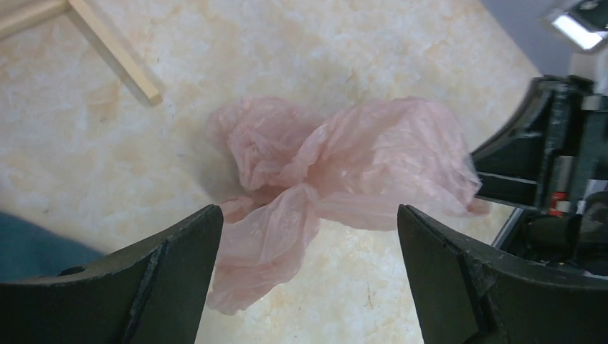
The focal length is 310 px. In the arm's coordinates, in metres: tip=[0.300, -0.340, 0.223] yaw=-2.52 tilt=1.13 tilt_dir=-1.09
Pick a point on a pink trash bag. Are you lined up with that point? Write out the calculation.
Pink trash bag: pixel (347, 165)
Going straight down, the gripper lands at: (278, 224)
Offset right in the picture ~ 0.046 m
Offset up in the picture ~ 0.042 m
Picture right, in the arm's axes = (cos(yaw), sin(yaw)) = (cos(-2.52), sin(-2.52)) = (-0.813, -0.582)
Picture up, in the arm's axes = (-sin(yaw), cos(yaw)) = (0.582, -0.813)
Move = offset right * picture right + offset up * picture up = 0.046 * (-0.813, -0.582) + 0.042 * (0.582, -0.813) = (-0.013, -0.061) m
Goal = tip + move = (0.300, -0.340) + (-0.013, -0.061) = (0.287, -0.401) m
Distance to move = sqrt((-0.013)**2 + (-0.061)**2) = 0.062 m
Lined up (within 0.02 m)? 0.062 >= 0.02, so no
